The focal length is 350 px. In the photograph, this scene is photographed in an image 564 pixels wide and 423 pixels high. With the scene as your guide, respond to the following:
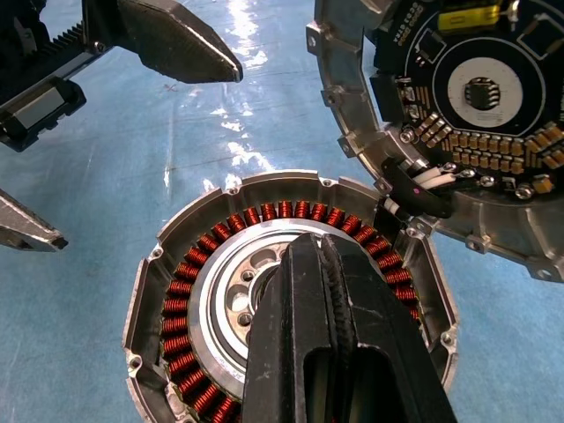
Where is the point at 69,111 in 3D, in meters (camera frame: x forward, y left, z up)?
(0.148, 0.090, 0.044)

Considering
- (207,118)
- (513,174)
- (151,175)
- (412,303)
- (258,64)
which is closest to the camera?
(513,174)

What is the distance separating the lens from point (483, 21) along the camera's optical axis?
0.064 meters

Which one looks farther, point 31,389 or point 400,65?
point 31,389

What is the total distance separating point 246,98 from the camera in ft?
0.706

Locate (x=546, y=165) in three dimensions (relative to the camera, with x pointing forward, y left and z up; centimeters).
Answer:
(7.1, -5.5, 1.0)

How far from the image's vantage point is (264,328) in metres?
0.066

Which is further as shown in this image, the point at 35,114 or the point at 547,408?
the point at 35,114

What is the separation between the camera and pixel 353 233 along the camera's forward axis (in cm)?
11.6

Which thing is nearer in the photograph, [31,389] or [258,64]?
[31,389]

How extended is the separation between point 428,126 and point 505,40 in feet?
0.089

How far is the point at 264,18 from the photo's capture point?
27.8 cm

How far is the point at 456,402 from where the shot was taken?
109 mm

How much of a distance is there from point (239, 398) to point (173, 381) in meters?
0.020

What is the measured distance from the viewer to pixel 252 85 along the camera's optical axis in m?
0.223

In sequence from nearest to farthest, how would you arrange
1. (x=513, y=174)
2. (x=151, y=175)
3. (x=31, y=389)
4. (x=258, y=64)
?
(x=513, y=174) → (x=31, y=389) → (x=151, y=175) → (x=258, y=64)

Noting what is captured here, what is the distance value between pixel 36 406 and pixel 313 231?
0.113 meters

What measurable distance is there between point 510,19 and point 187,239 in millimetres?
103

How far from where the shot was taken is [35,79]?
0.133m

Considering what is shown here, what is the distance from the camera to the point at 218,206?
0.123 m

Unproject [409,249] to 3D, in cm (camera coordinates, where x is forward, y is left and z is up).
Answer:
(10.9, -4.1, -1.1)

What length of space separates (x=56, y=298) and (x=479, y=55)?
6.58 inches

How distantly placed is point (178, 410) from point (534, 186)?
0.102 m
